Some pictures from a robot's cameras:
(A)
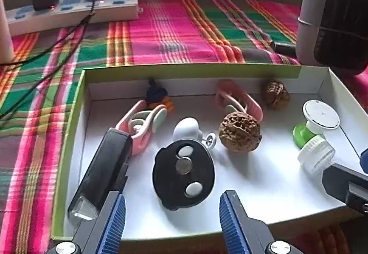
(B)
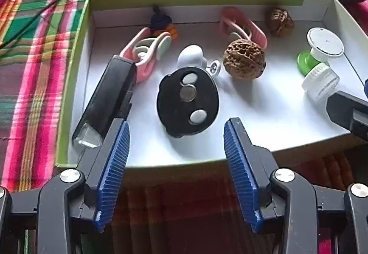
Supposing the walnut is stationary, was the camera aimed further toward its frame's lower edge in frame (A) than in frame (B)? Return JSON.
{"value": "no"}

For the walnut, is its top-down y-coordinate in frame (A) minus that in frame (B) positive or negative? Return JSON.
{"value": "positive"}

